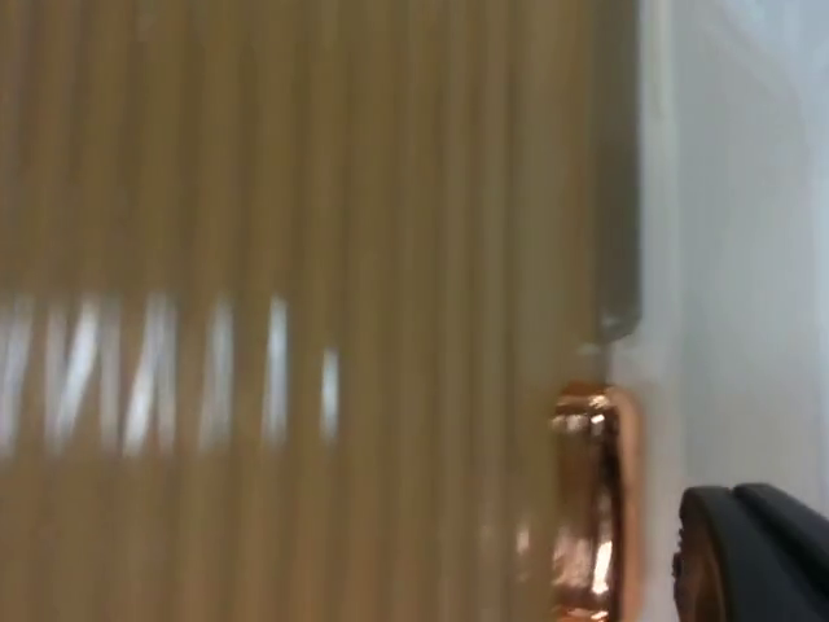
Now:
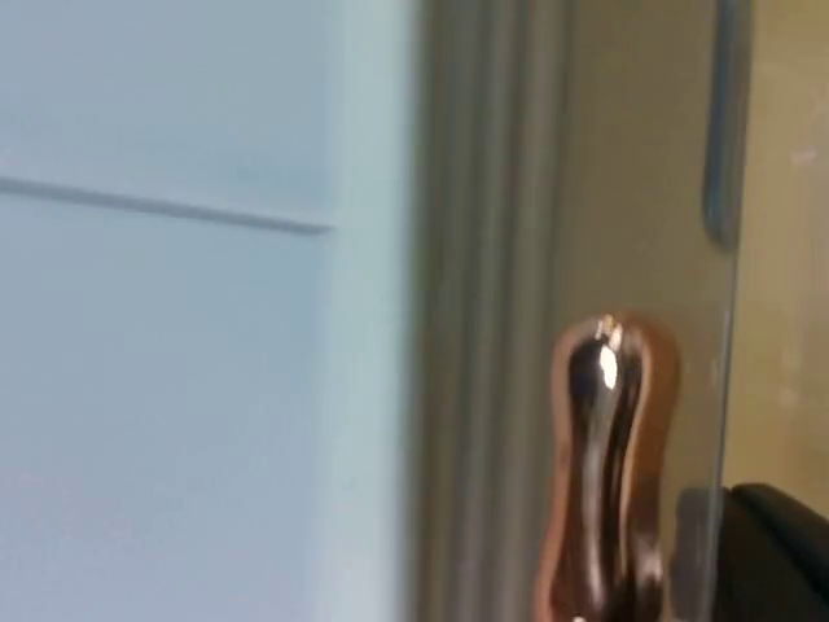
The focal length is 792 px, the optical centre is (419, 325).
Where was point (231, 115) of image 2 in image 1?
out of view
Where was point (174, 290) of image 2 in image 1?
out of view
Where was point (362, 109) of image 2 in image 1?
out of view
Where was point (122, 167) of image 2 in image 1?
out of view
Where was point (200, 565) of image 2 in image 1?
out of view
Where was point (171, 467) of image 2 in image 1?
out of view
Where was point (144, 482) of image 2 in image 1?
out of view
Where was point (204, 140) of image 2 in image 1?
out of view
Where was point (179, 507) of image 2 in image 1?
out of view
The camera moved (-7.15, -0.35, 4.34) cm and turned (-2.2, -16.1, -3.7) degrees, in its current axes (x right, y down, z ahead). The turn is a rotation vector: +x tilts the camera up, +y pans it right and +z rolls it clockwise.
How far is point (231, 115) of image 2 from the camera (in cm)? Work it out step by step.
In image 1: out of view, so can't triangulate
Estimated depth ~ 35.4 cm
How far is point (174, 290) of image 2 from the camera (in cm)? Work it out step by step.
In image 1: out of view, so can't triangulate
Estimated depth ~ 36.1 cm
